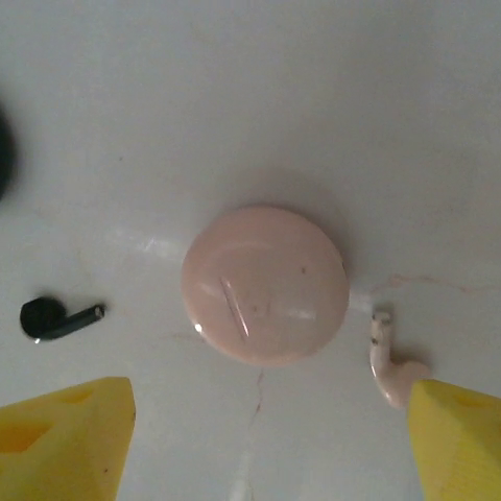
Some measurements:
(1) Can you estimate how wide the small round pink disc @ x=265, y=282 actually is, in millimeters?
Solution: approximately 51 mm
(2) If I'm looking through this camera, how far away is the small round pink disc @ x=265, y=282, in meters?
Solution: approximately 0.121 m
